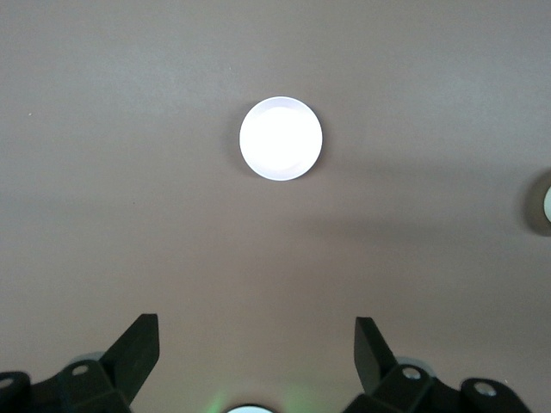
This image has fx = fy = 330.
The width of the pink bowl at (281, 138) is 13 cm.
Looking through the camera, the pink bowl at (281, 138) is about 52 cm away.
